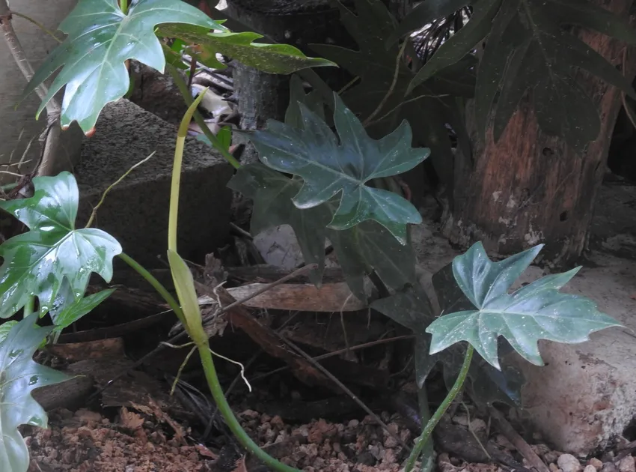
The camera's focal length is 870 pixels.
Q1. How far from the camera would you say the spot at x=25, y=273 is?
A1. It's about 113.8 cm away.

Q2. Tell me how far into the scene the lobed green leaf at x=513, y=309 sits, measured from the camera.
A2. Looks like 108.0 cm.

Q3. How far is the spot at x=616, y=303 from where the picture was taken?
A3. Close to 148.8 cm.

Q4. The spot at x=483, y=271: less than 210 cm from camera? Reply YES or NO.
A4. YES

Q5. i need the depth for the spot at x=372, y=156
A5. 122.6 cm.

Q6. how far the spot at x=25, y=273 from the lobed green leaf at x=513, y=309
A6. Around 63.2 cm, point to point.

